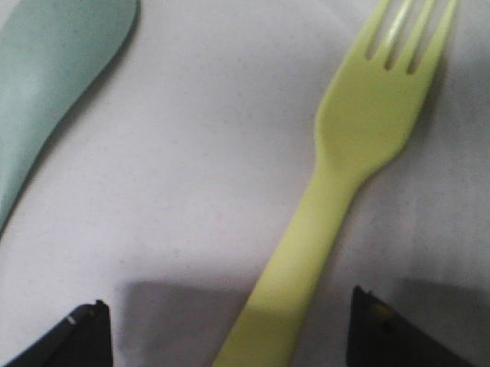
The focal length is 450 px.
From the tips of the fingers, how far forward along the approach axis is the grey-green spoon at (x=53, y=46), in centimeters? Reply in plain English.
For the fingertips to be even with the grey-green spoon at (x=53, y=46), the arm must advance 3.9 centimeters.

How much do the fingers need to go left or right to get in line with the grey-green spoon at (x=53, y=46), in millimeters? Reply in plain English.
Lining my fingers up with the grey-green spoon at (x=53, y=46) takes a sideways move of 50 millimeters to the left.

